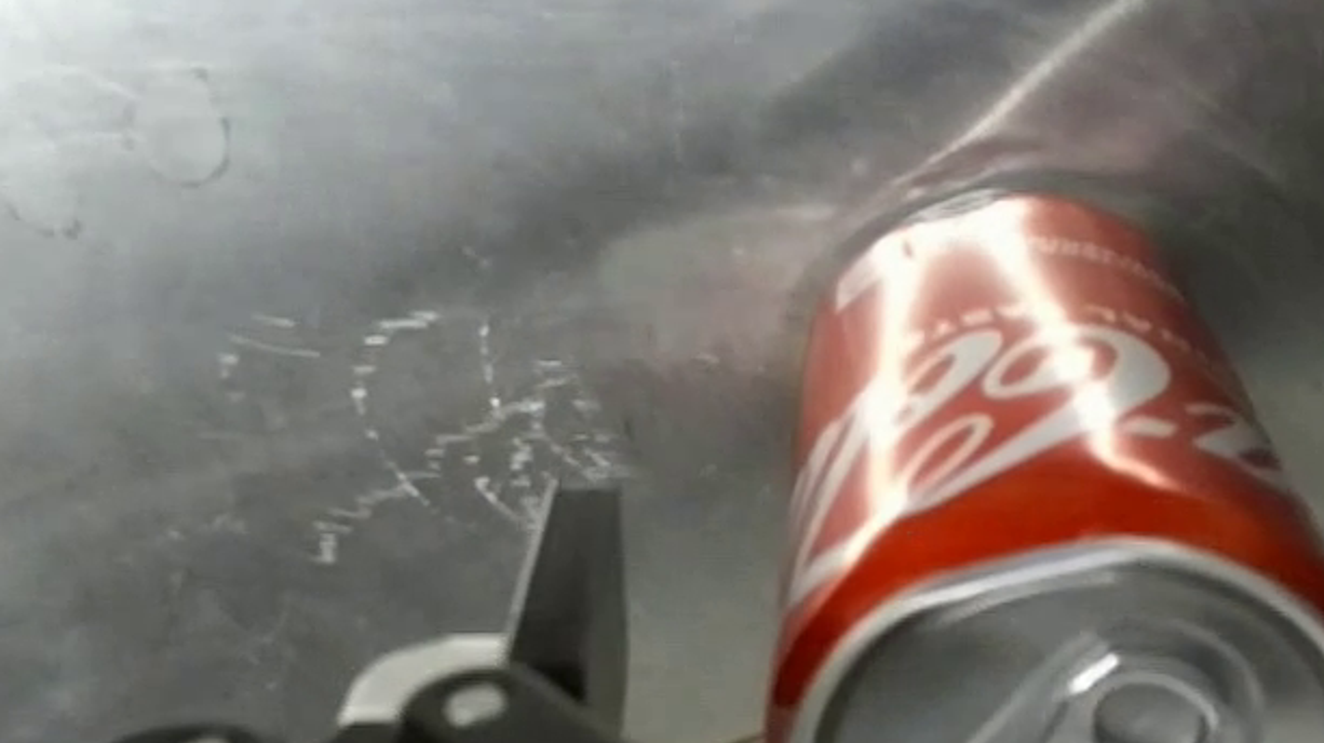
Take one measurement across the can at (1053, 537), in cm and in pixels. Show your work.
Physical size ≈ 4.8 cm
Edge pixels: (793, 552), (1317, 523)
Size in the image = sqrt((1317 - 793)^2 + (552 - 523)^2) = 525 px
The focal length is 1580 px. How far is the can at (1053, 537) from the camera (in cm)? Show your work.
Distance = focal length * physical size / size in the image = 1580 * 4.8 / 525 = 14.4 cm
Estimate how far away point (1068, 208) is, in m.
0.218
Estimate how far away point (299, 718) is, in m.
0.261
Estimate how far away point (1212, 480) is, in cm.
14.1
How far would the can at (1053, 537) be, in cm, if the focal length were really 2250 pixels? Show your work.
Distance = focal length * physical size / size in the image = 2250 * 4.8 / 525 = 20.6 cm
